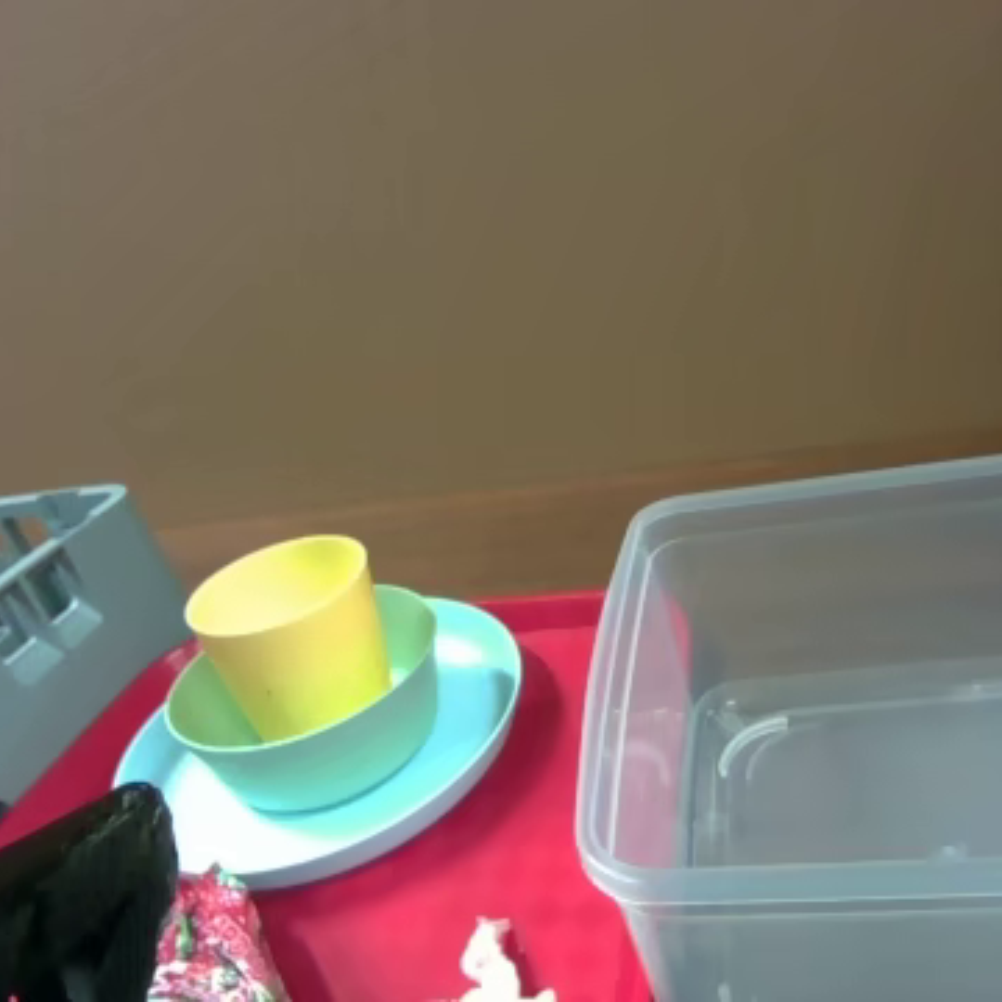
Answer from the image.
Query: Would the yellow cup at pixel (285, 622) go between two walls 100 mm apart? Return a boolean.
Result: True
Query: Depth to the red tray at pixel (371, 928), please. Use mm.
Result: The red tray at pixel (371, 928) sits about 317 mm away.
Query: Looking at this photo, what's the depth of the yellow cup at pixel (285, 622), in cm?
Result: Roughly 34.0 cm from the viewpoint.
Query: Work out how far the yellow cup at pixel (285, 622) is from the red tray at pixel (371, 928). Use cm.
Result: I'd say 11.4 cm.
